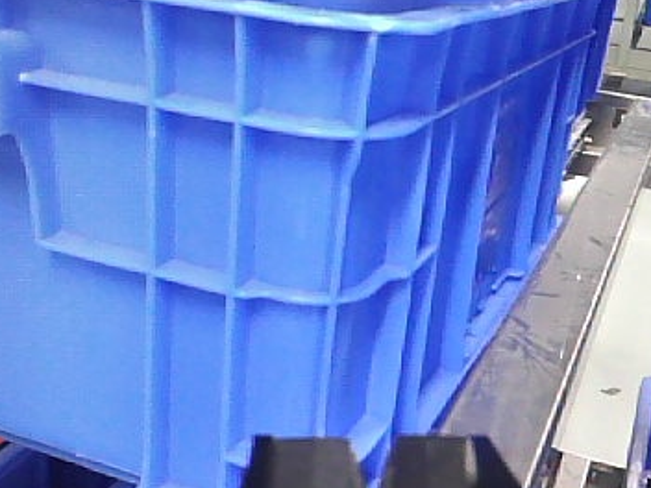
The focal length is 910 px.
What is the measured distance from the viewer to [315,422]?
265mm

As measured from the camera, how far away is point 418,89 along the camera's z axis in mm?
252

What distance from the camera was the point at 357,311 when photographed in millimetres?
264

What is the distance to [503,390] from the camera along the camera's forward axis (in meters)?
0.38

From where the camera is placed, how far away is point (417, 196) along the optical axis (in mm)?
276

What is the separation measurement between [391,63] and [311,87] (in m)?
0.02

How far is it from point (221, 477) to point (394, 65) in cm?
13.2

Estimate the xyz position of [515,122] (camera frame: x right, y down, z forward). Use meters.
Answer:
(0.083, -0.053, 0.396)

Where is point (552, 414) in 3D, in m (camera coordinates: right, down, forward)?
(0.093, 0.070, 0.369)

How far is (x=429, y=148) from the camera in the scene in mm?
280

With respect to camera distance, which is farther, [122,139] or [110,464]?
[110,464]

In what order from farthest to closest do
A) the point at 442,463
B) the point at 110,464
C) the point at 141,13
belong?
the point at 110,464, the point at 141,13, the point at 442,463

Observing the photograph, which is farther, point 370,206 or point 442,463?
point 370,206

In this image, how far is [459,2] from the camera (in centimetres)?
61.7

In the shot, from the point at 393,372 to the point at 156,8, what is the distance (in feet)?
0.43

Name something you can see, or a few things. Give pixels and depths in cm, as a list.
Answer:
- ribbed blue crate (189,174): 25.1 cm

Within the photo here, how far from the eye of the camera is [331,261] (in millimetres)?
244

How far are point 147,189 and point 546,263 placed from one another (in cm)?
31.7
